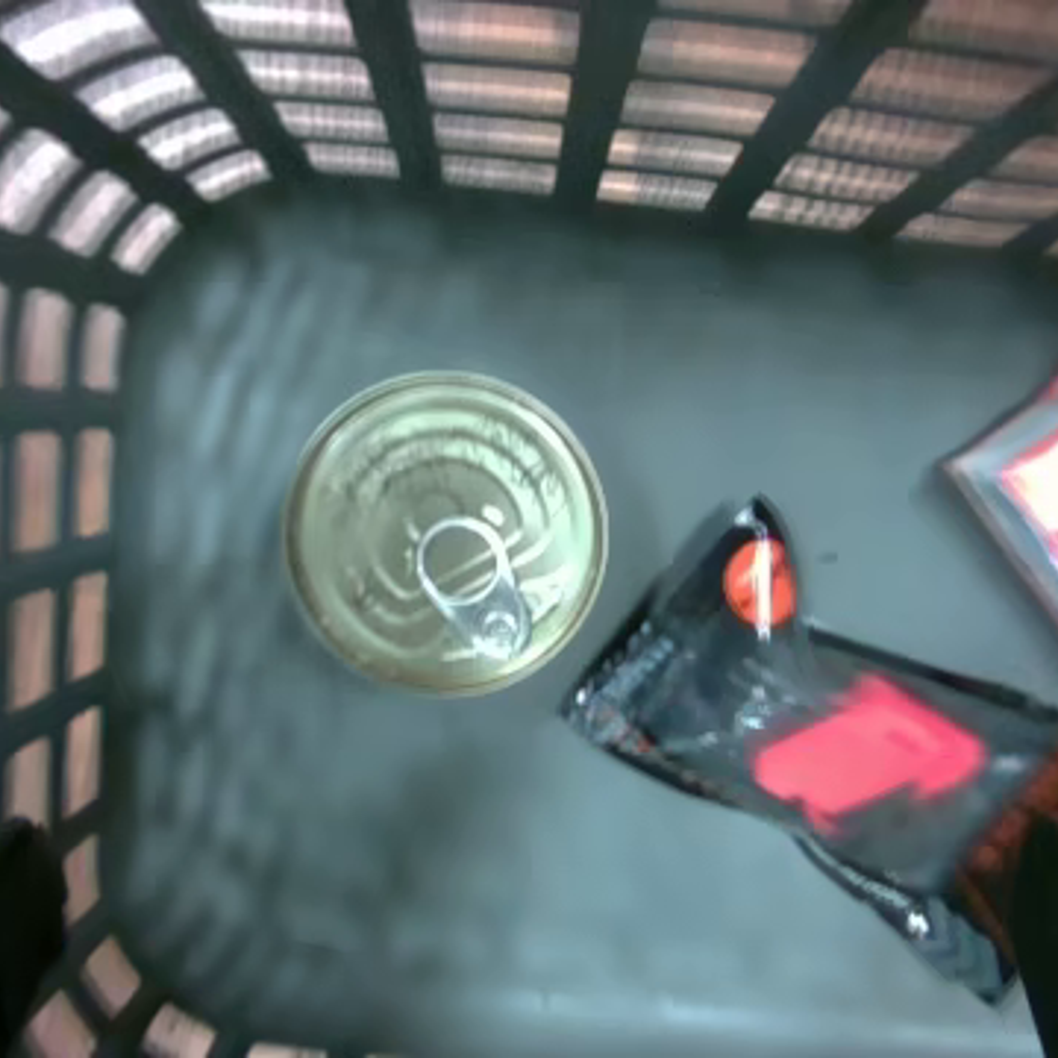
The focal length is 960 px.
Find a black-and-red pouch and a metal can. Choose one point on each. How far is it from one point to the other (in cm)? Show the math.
Black-and-red pouch: pixel (900, 759), depth: about 24.5 cm
Metal can: pixel (445, 509), depth: about 22.2 cm
Offset across the image: about 13.1 cm
Depth offset = 24.5 - 22.2 = 2.3 cm
Distance = sqrt(offset across the image^2 + depth offset^2) = sqrt(13.1^2 + 2.3^2) = 13.3 cm
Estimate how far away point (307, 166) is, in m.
0.22
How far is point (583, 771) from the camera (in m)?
0.26
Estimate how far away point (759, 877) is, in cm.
26.5
